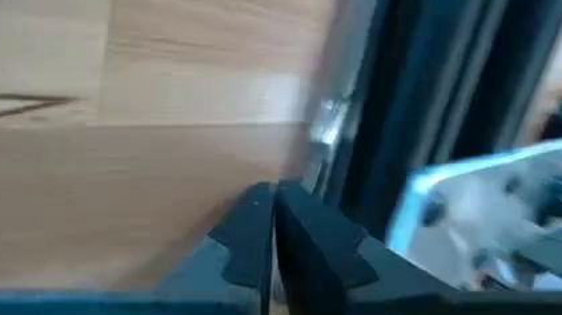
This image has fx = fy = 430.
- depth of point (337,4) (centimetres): 11.1
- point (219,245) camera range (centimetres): 7.1
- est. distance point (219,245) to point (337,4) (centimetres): 7.2
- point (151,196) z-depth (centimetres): 9.1
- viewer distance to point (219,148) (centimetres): 9.9
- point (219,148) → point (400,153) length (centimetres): 6.3
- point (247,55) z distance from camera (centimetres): 9.6
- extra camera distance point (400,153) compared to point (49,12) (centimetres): 7.3
